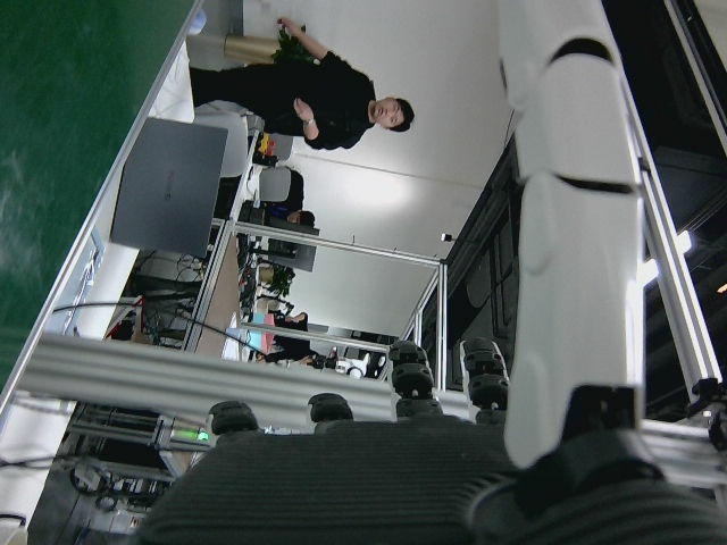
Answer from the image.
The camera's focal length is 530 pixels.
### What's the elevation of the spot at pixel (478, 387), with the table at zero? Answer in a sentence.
Its height is 10.9 in.

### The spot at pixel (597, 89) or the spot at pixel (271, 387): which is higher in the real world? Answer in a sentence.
The spot at pixel (597, 89) is higher.

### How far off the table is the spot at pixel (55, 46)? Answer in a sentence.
Its height is 0.0 in.

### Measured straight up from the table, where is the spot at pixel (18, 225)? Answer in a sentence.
It's 0.0 in up.

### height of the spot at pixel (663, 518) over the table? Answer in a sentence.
Its height is 9.9 in.

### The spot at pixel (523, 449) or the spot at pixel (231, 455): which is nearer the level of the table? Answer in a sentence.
The spot at pixel (231, 455) is lower.

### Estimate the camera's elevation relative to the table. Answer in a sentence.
It's 7.9 in up.

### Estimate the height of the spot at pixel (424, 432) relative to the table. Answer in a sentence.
Its height is 9.0 in.

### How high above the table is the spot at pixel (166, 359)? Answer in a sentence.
It's 2.8 in up.

